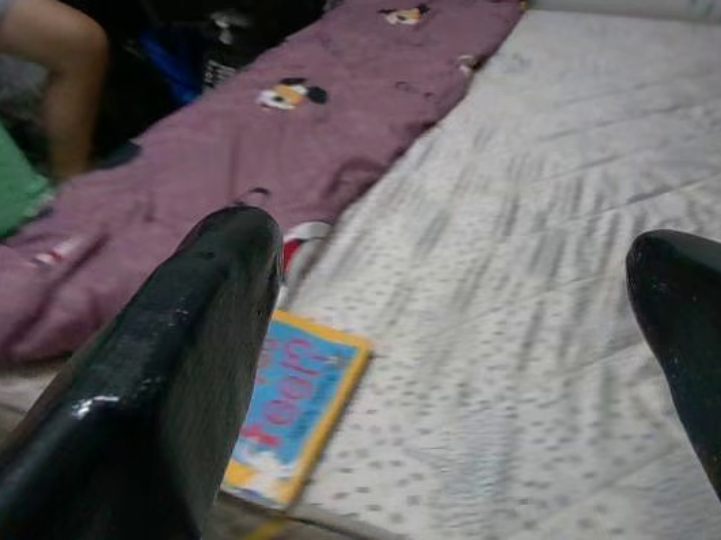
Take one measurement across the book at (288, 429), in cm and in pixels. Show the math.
Actual span ≈ 16.9 cm
Edge pixels: (261, 505), (326, 325)
Span in pixels = √((326 - 261)² + (505 - 325)²) = 191 px
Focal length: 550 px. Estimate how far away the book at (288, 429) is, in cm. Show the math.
Depth = focal length × actual span / span in pixels = 550 × 16.9 / 191 = 48.7 cm
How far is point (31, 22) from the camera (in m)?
1.016
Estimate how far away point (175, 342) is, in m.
0.061
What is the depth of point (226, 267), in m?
0.075
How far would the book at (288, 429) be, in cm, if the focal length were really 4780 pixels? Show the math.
Depth = focal length × actual span / span in pixels = 4780 × 16.9 / 191 = 422.9 cm
